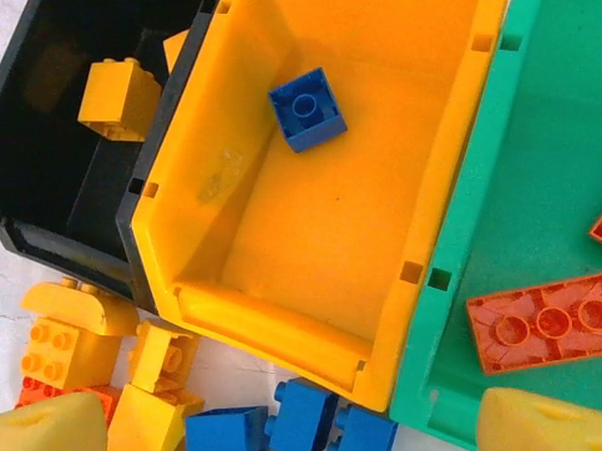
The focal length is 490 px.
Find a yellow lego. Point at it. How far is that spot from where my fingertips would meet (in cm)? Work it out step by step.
Where the fingertips would meet: pixel (289, 416), depth ~ 9.3 cm
Yellow lego: pixel (119, 97), depth ~ 28.7 cm
Ahead = object depth - fingertip depth = 28.7 - 9.3 = 19.4 cm
Right of the fingertips ~ -9.7 cm
Down from the fingertips ~ -11.4 cm
Straight-line distance = sqrt(ahead**2 + right**2 + down**2) = sqrt(19.4**2 + (-9.7)**2 + (-11.4)**2) = 24.5 cm
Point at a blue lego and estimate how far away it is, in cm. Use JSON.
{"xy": [307, 109], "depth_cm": 26.5}
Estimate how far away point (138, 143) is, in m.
0.316
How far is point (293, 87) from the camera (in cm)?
26.2
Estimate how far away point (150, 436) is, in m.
0.239
